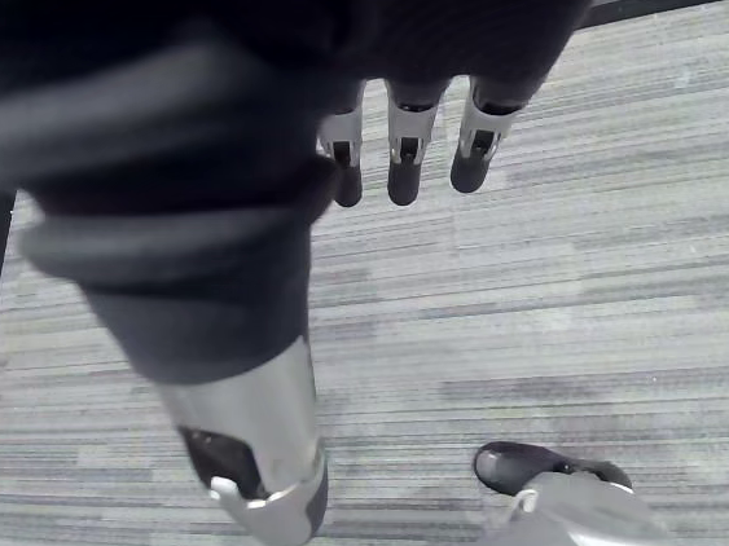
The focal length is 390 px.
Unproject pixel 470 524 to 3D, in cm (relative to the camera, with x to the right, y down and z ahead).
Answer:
(15.2, 36.1, 54.4)

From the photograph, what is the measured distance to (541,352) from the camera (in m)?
0.592

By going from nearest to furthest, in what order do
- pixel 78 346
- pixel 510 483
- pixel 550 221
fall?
pixel 510 483 → pixel 550 221 → pixel 78 346

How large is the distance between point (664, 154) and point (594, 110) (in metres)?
0.134

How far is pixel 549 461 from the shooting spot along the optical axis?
0.522 meters

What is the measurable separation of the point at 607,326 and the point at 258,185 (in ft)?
2.166

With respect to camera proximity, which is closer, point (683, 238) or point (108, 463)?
point (683, 238)

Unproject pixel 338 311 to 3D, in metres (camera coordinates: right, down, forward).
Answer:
(-0.046, 0.067, 0.687)

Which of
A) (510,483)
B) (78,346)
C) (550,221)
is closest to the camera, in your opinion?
(510,483)

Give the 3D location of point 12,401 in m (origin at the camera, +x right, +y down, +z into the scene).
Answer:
(-0.757, 0.277, 0.821)

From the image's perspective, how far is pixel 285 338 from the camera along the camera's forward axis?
6.4 cm

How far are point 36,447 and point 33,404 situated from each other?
3.52 inches

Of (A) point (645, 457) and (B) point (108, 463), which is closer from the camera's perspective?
(A) point (645, 457)

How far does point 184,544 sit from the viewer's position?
25.50 inches

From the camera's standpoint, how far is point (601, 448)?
1.779ft

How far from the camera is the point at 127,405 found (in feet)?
2.469

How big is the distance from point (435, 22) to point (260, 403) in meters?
0.063

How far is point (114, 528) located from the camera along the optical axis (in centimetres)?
68.9

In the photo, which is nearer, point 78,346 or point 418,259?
point 418,259

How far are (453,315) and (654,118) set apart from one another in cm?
46.8

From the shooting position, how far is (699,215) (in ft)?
1.947

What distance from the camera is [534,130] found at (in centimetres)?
69.8

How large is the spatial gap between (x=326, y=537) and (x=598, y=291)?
1.860 ft
